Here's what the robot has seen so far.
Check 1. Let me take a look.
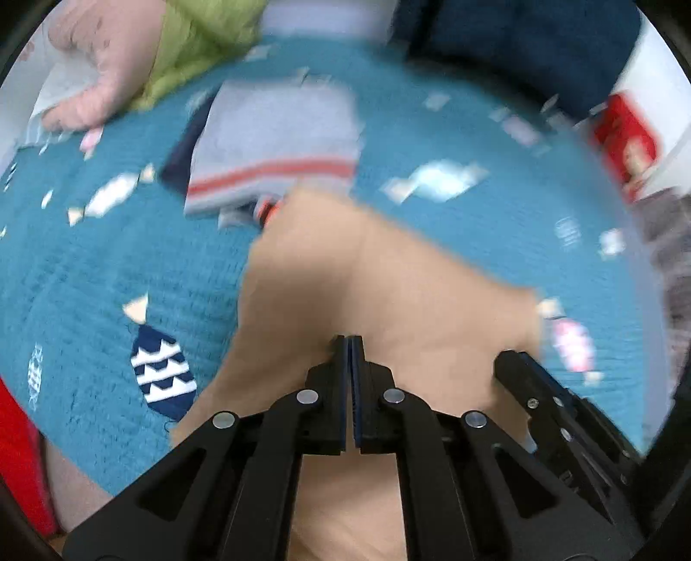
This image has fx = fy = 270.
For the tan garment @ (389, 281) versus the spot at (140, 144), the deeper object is the spot at (140, 144).
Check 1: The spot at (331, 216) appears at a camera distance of 15.0 cm.
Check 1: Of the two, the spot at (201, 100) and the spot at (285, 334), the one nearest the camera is the spot at (285, 334).
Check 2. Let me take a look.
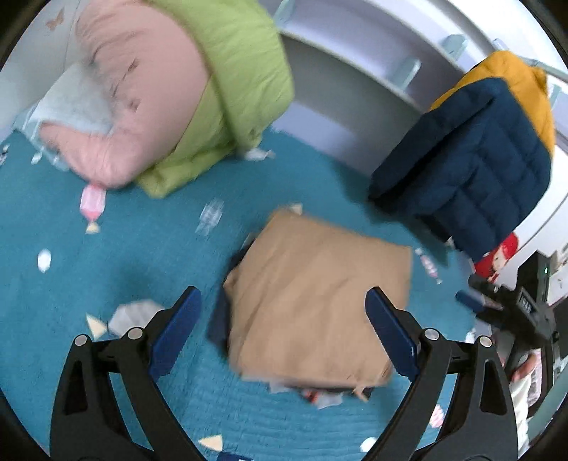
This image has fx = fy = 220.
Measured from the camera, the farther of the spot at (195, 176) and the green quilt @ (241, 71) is the spot at (195, 176).
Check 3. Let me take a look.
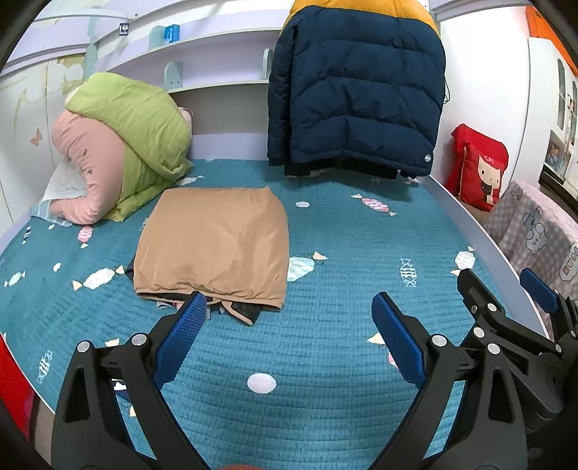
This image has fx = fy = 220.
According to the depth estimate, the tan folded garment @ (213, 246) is 38.8 cm from the camera.
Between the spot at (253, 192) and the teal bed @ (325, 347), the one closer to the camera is the teal bed @ (325, 347).
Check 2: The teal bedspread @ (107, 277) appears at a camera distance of 27.4 cm.
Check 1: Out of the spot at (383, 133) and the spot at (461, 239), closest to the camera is the spot at (461, 239).
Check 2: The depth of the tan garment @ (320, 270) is 31.8 cm.
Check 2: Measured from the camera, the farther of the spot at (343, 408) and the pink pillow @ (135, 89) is the spot at (343, 408).
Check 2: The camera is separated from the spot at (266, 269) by 31.0 cm.
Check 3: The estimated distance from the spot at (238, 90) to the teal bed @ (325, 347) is 103.1 cm.
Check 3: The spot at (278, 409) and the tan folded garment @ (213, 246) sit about 29.7 cm from each other.
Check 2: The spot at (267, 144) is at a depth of 72.3 cm.
